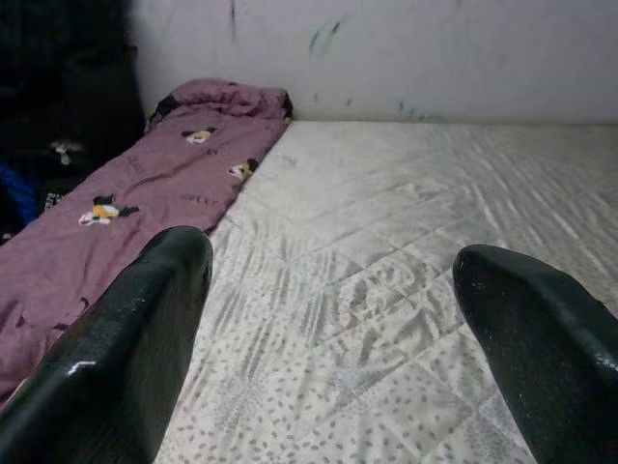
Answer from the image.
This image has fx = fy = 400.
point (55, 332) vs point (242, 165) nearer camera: point (55, 332)
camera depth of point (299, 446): 44.2cm
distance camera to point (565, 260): 70.4cm
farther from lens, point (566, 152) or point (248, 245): point (566, 152)
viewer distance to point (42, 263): 71.7cm
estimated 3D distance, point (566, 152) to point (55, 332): 128.2cm
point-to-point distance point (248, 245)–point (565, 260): 58.4cm
